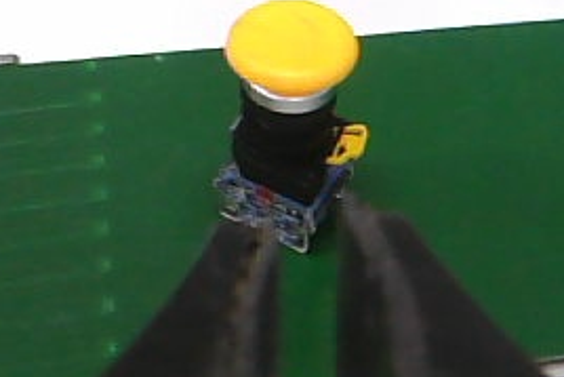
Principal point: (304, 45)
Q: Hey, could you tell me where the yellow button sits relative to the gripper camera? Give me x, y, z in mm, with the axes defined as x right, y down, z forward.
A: (-4, 1, 283)
